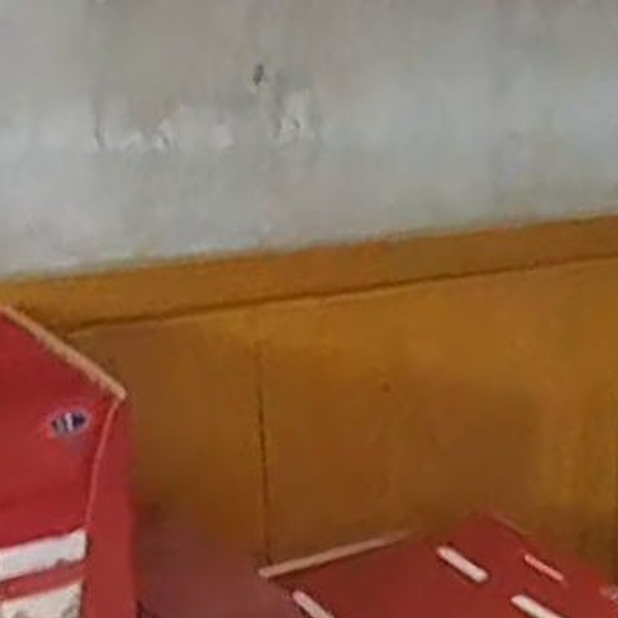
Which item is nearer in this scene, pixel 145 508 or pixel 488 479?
pixel 145 508

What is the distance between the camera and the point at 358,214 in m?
0.956

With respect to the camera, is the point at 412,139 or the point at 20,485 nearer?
the point at 20,485

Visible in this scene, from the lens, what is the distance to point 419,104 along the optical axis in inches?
38.22

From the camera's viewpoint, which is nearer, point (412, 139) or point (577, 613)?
point (577, 613)

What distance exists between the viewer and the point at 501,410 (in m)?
1.057

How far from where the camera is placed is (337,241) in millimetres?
946

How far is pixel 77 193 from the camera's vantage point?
828mm

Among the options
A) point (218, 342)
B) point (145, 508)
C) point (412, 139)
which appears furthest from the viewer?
point (412, 139)

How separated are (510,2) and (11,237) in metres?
0.475

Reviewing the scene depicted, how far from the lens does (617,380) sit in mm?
1058

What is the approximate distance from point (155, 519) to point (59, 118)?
0.963 ft

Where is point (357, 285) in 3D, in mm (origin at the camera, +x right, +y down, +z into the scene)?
(42, -19, 956)

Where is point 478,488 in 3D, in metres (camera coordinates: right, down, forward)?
(0.168, 0.179, 1.087)

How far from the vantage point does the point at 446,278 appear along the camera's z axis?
3.255 feet

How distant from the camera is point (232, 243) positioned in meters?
0.888

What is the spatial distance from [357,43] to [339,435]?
0.365 m

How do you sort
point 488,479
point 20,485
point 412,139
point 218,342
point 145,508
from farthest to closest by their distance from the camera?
1. point 488,479
2. point 412,139
3. point 218,342
4. point 145,508
5. point 20,485

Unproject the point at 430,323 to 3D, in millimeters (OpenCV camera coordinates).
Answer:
(111, 13, 1013)

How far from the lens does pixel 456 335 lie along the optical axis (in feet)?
3.356

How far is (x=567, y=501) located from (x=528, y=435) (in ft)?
0.287

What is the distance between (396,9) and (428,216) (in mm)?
176

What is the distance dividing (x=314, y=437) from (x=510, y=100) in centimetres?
36.3
